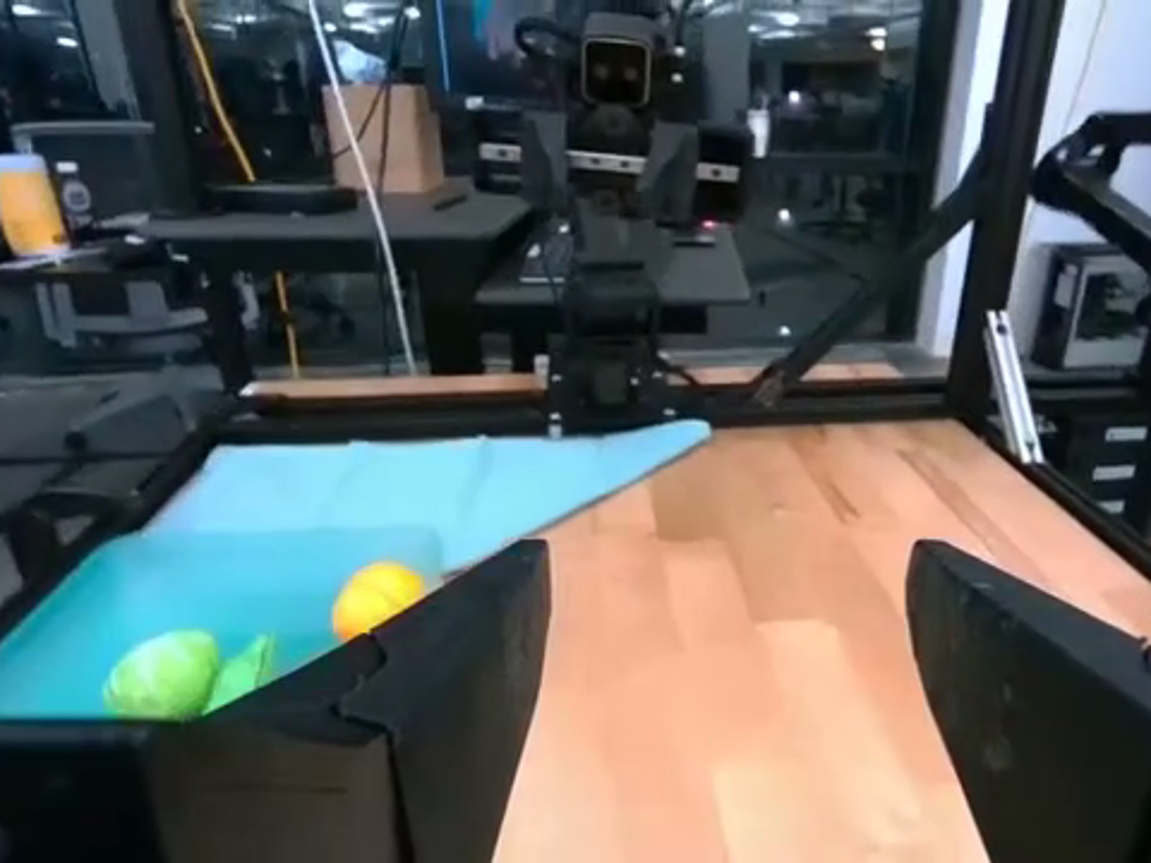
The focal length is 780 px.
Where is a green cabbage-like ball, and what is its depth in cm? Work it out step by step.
Location: (161, 679)
Endpoints: (111, 674), (214, 674)
Size in the image = 214 - 111 = 103 px
Real size ≈ 4.7 cm
Distance from the camera = focal length × real size / size in the image = 780 × 4.7 / 103 = 35.6 cm
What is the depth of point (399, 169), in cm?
118.8
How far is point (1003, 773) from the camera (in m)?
0.081
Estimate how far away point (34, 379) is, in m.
3.093
